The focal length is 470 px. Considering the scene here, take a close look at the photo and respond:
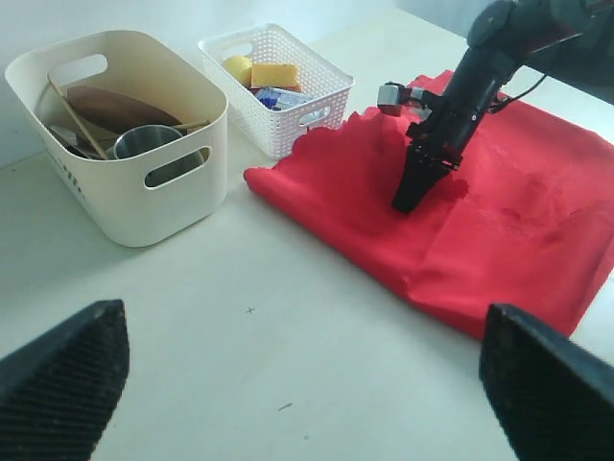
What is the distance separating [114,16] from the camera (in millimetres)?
611

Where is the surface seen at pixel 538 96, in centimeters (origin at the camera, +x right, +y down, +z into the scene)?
(40.1, -19.3, 81.9)

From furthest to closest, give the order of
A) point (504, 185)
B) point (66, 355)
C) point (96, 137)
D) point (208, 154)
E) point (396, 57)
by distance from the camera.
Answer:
point (396, 57) > point (504, 185) > point (96, 137) > point (208, 154) > point (66, 355)

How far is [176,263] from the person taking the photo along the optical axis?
532 millimetres

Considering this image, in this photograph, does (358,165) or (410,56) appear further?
(410,56)

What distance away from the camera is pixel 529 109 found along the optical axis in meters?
0.738

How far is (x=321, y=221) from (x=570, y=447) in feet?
1.576

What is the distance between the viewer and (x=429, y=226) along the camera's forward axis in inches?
22.72

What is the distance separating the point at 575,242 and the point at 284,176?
0.351 m

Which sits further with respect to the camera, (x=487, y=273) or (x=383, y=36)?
(x=383, y=36)

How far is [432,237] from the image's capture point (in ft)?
1.850

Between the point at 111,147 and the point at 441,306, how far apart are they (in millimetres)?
421

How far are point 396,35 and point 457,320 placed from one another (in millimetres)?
661

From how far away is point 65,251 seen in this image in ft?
1.753

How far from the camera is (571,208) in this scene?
2.013 feet

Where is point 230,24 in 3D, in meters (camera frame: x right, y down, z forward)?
(-0.118, -0.292, 0.752)

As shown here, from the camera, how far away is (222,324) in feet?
1.584

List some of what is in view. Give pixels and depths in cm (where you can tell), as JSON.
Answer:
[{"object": "steel cup", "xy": [149, 143]}, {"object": "brown round plate", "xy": [115, 107], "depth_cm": 55.2}, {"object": "chopsticks", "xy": [73, 114], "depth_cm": 57.7}]
